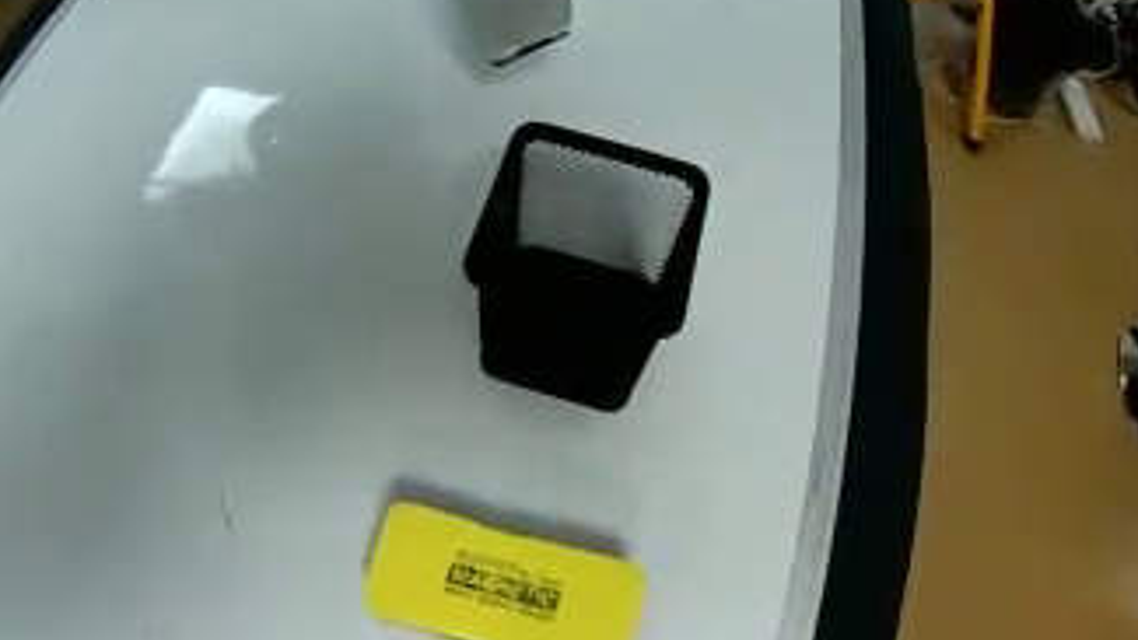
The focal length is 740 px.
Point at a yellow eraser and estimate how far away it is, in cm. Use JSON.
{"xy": [481, 585], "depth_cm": 28.7}
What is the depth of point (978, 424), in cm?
120.2
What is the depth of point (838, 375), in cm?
35.4
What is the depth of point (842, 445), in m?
0.341
